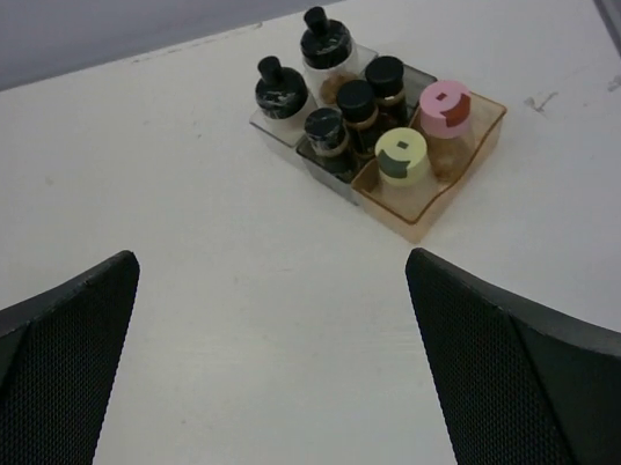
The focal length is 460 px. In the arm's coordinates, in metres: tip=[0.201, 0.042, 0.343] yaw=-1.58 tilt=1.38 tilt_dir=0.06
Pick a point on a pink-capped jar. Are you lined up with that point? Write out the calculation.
Pink-capped jar: at (446, 100)
Going straight down, the gripper lands at: (386, 374)
Error right in the image ≈ 0.091 m
Error up in the image ≈ 0.222 m
Image right, in the arm's axes = (cos(yaw), sin(yaw)) = (cos(-1.58), sin(-1.58)) = (-0.009, -1.000)
Image up, in the arm's axes = (-sin(yaw), cos(yaw)) = (1.000, -0.009)
Move = error right * image right + error up * image up = 0.091 * (-0.009, -1.000) + 0.222 * (1.000, -0.009) = (0.221, -0.093) m
Goal = tip + move = (0.201, 0.042) + (0.221, -0.093) = (0.422, -0.051) m
Length of the move = sqrt(0.221^2 + (-0.093)^2) = 0.240 m
Lined up (within 0.02 m)? 0.240 >= 0.02, so no
